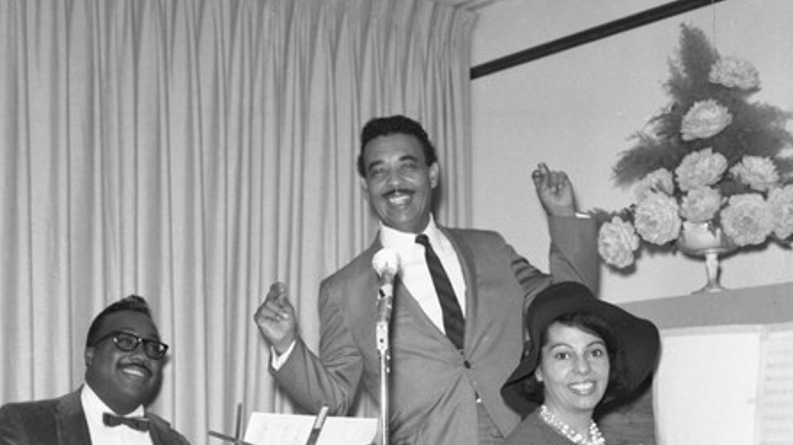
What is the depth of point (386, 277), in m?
2.311
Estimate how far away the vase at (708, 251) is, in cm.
355.5
